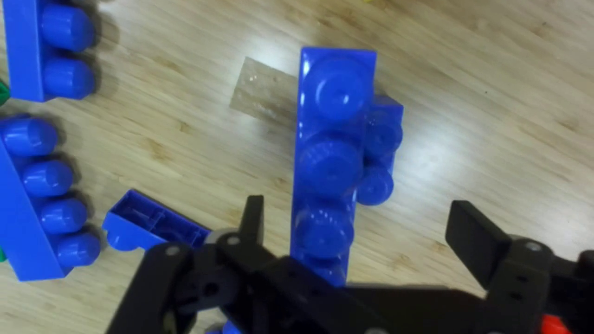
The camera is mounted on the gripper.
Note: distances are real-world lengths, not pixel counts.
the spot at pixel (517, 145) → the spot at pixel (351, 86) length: 18.5 cm
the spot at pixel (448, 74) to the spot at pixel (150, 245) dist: 24.4 cm
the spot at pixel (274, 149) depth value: 25.5 cm
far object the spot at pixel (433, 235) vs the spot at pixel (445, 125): The spot at pixel (433, 235)
